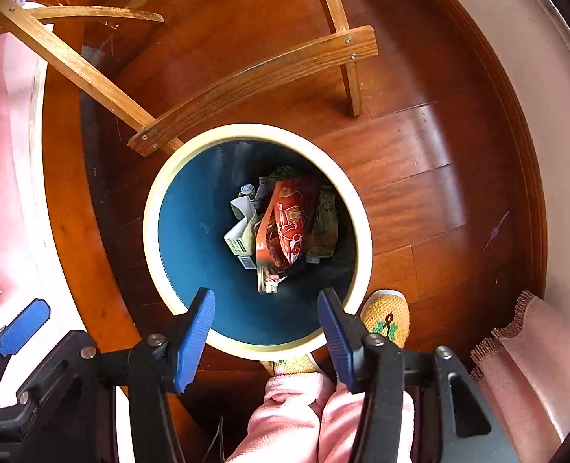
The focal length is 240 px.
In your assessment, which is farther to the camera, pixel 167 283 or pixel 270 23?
pixel 270 23

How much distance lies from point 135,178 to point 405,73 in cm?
75.4

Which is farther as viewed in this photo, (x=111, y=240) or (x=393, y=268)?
(x=111, y=240)

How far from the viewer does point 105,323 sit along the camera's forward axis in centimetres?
37.7

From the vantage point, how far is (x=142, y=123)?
12.29 inches

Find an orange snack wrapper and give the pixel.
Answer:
(287, 224)

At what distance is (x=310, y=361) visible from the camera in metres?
0.512

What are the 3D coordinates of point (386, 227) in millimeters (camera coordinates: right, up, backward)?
(205, 8, -459)

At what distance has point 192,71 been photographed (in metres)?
0.518

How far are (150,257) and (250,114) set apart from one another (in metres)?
0.383

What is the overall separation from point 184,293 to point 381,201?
0.387m

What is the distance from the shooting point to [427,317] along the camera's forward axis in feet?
1.522

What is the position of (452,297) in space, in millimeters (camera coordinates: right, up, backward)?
(383, -149, -442)

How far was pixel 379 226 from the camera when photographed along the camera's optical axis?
462mm

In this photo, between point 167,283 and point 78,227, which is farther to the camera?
point 78,227

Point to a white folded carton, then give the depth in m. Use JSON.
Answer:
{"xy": [240, 232], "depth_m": 0.387}

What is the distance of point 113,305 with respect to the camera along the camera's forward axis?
0.424 metres

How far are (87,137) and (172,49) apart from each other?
468mm

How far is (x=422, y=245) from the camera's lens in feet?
1.463
